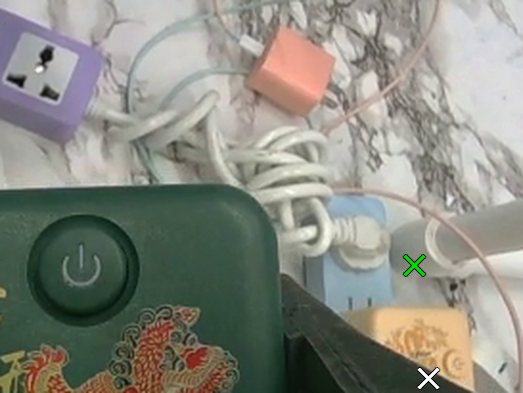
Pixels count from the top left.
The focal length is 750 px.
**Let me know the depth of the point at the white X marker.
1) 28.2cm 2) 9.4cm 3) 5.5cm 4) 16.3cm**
2

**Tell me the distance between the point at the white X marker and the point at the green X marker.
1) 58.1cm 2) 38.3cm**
2

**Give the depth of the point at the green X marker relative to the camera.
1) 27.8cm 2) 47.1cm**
2

